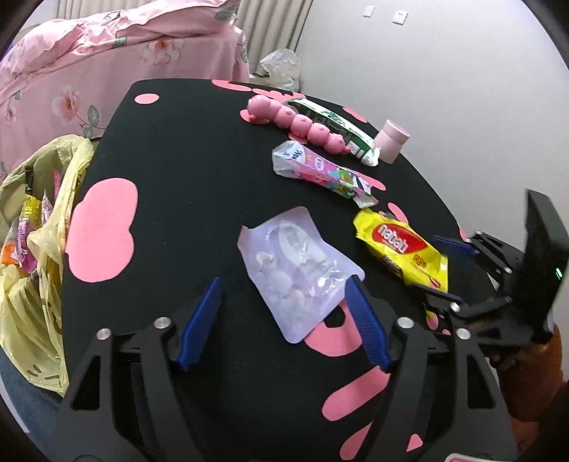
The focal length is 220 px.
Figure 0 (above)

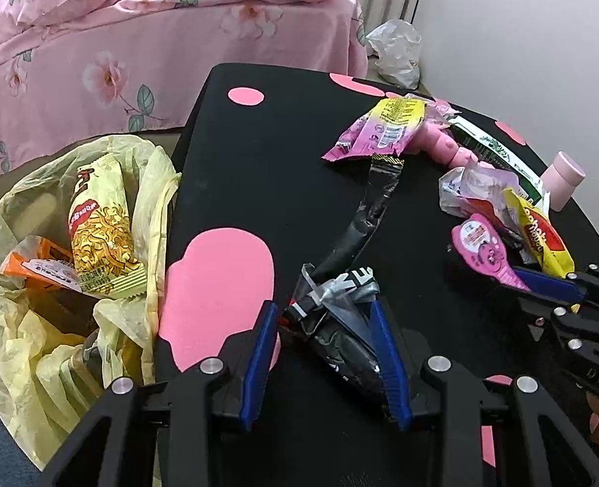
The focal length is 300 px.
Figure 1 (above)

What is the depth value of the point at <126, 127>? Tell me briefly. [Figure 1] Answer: 55.1 cm.
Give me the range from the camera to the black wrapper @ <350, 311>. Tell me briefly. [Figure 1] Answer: 11.6 cm, roughly.
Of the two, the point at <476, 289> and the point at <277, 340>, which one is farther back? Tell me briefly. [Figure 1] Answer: The point at <476, 289>, it's more distant.
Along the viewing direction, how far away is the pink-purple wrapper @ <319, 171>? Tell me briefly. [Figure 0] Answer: I'd say 21.3 cm.
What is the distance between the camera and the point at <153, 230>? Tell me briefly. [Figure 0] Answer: Maybe 12.8 cm.
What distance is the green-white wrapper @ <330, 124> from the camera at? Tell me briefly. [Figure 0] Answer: I'd estimate 27.7 cm.
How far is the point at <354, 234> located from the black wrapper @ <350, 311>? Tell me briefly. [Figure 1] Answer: About 3.6 cm.
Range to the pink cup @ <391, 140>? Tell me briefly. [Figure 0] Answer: Roughly 31.6 cm from the viewpoint.
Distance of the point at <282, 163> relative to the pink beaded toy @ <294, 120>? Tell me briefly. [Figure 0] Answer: Around 9.2 cm.
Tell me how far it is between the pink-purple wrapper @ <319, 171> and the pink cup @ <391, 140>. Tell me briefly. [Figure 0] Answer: 20.1 cm
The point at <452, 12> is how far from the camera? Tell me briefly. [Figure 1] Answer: Close to 115.7 cm.
